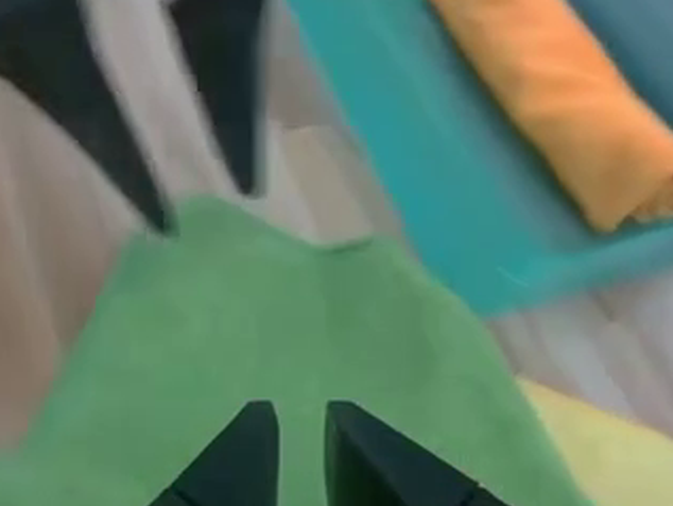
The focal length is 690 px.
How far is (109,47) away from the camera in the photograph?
14.02 inches

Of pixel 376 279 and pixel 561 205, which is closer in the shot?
pixel 376 279

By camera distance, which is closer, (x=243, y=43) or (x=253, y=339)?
(x=243, y=43)

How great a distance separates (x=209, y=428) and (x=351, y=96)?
0.670ft

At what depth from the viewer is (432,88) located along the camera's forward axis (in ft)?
1.37

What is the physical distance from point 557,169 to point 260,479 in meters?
0.35

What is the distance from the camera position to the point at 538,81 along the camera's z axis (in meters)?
0.40

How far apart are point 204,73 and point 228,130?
0.02 meters

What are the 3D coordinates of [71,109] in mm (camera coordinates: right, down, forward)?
(-78, -42, 198)

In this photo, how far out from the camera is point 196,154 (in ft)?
1.11

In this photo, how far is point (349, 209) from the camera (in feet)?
1.14

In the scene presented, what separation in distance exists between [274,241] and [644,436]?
7.42 inches

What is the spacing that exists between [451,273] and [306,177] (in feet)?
0.28

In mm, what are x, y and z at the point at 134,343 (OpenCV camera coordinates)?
(-83, 37, 272)

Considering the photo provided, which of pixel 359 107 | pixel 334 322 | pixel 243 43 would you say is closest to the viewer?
pixel 243 43

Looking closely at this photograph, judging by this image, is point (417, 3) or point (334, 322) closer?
point (334, 322)

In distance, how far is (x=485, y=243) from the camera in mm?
319

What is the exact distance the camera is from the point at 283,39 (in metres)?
0.40

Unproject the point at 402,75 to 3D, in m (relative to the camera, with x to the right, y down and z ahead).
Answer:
(0.030, -0.086, 0.355)

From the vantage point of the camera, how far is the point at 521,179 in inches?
15.65

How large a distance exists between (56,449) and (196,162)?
0.506ft

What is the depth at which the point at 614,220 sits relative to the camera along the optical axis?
15.09 inches

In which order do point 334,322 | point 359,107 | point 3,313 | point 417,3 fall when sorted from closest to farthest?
point 3,313
point 334,322
point 359,107
point 417,3
